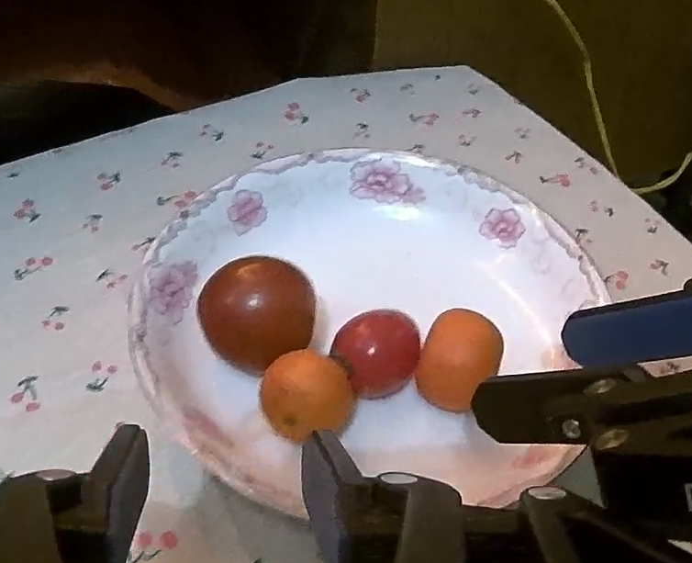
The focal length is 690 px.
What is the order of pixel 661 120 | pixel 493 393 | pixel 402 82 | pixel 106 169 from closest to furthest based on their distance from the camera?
pixel 493 393
pixel 106 169
pixel 402 82
pixel 661 120

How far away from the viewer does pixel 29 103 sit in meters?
0.383

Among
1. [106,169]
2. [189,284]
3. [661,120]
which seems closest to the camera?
[189,284]

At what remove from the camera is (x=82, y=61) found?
363 millimetres

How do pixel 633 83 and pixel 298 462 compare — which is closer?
pixel 298 462

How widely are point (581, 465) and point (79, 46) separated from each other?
0.346 metres

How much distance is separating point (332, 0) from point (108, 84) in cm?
16.1

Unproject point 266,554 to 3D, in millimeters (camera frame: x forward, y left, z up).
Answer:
(208, 23, -88)

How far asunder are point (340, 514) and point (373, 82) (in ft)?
1.140

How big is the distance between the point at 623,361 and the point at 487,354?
0.050m

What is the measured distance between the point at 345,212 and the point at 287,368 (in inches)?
4.29

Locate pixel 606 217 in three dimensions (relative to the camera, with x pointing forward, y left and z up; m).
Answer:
(0.345, -0.139, 0.033)

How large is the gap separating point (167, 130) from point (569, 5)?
0.311 metres

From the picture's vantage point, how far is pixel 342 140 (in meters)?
0.370

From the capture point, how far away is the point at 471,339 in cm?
23.1

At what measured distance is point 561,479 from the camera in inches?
9.15

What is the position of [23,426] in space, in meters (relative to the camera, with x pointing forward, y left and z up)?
(0.229, 0.118, -0.055)

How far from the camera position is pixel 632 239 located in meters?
0.334

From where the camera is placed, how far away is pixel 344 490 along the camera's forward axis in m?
0.111

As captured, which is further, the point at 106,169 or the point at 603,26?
the point at 603,26

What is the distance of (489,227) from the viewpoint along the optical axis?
0.977ft

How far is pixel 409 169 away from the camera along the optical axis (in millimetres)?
307

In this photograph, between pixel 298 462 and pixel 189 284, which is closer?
pixel 298 462
